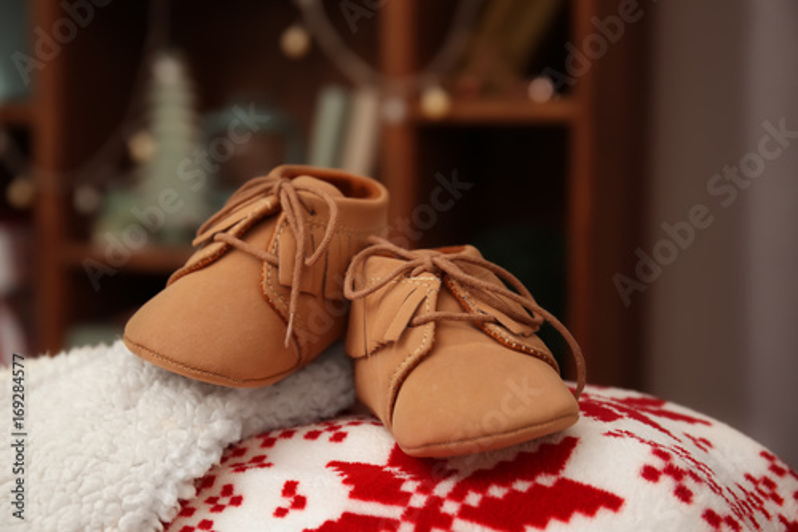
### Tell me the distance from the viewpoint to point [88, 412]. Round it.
around 39 centimeters

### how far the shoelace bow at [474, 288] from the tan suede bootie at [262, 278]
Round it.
around 7 centimeters

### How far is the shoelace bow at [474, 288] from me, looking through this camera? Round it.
around 39 centimeters

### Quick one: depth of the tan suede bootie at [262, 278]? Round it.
around 40 centimeters

